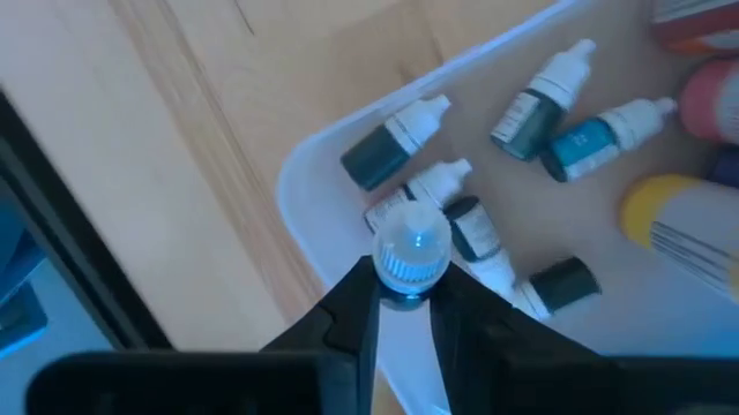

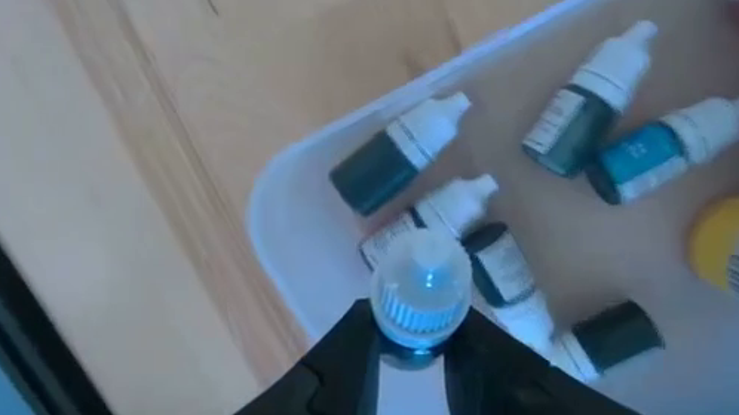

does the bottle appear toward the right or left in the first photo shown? right
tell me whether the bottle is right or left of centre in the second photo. right
